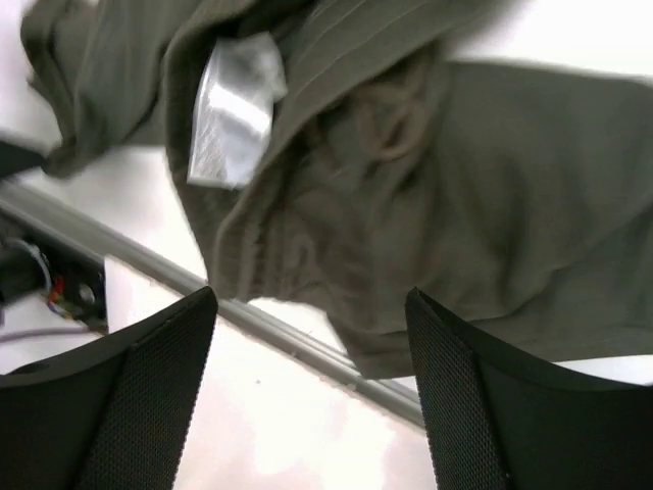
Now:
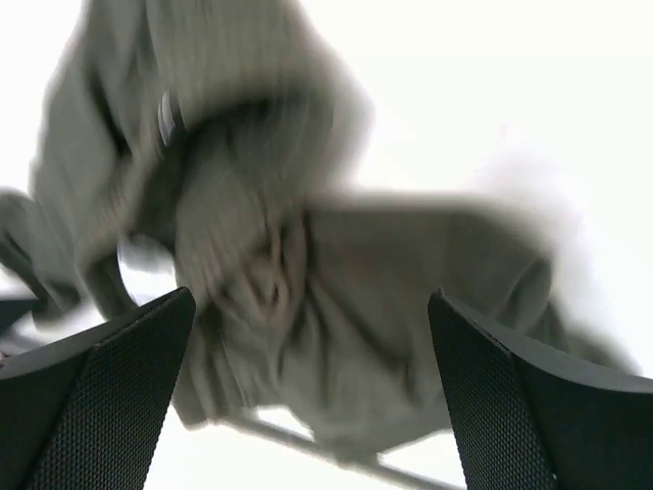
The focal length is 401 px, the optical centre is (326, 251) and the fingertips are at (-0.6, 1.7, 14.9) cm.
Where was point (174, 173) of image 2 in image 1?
out of view
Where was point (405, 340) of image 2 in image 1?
[512, 232]
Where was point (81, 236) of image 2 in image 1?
[185, 15]
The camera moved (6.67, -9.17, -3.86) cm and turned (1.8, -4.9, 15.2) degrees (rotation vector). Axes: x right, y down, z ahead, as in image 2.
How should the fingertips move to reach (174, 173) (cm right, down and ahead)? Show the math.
In image 1: out of view, so can't triangulate
Depth by eye ≈ 21.5 cm
Right of the camera = (x − centre x) × depth ÷ focal length = (174 − 326) × 21.5 ÷ 401 = -8.1 cm
Down from the camera = (y − centre y) × depth ÷ focal length = (173 − 251) × 21.5 ÷ 401 = -4.2 cm
From the fingertips = (right, down, depth) − fingertips = (-8.1, -4.2, 21.5) − (-0.6, 1.7, 14.9) = (-7.5, -5.9, 6.6) cm
Between the fingers? no
